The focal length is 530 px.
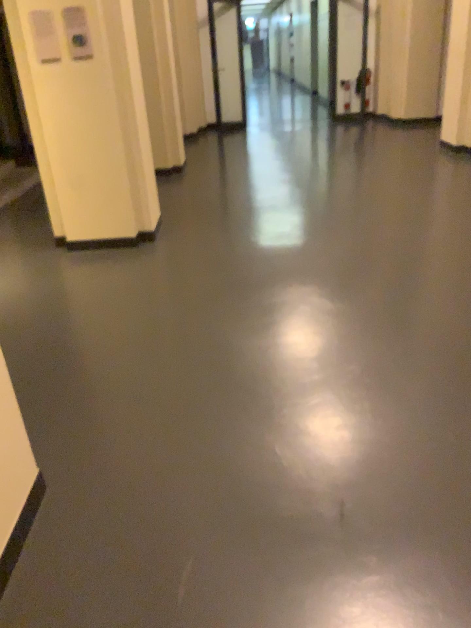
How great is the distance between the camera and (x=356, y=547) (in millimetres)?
1614

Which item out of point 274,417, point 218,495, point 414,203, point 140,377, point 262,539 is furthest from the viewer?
point 414,203

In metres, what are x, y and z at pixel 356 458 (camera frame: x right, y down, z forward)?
(0.45, 0.56, 1.96)

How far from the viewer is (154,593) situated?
4.98 feet

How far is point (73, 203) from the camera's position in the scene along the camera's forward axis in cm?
416

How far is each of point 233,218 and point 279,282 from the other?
4.90 feet

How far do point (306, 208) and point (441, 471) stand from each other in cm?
338

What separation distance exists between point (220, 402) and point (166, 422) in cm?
26

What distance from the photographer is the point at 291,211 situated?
4.88 metres

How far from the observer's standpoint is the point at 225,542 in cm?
166

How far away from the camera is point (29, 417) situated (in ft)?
7.64

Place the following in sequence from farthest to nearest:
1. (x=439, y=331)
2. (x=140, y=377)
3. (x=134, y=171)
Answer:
1. (x=134, y=171)
2. (x=439, y=331)
3. (x=140, y=377)

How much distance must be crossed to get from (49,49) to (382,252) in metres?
2.73

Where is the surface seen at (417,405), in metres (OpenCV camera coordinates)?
(0.77, 0.41, 2.22)

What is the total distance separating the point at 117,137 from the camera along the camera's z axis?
13.1ft

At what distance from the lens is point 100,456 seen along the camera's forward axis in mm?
2061

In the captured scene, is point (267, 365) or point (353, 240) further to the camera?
point (353, 240)

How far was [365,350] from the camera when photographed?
264cm

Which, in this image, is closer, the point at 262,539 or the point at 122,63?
the point at 262,539

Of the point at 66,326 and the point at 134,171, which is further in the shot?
the point at 134,171

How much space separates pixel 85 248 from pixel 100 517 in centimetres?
294

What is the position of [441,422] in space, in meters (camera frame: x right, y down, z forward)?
(0.83, 0.46, 2.11)

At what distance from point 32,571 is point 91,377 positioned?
107 cm
